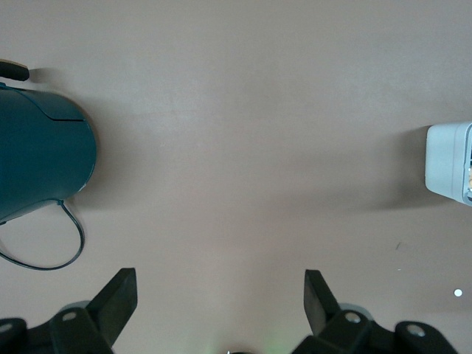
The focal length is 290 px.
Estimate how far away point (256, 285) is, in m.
0.67
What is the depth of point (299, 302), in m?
0.67
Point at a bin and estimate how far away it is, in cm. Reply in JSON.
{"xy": [446, 163], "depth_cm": 53.0}
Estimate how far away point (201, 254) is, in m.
0.66
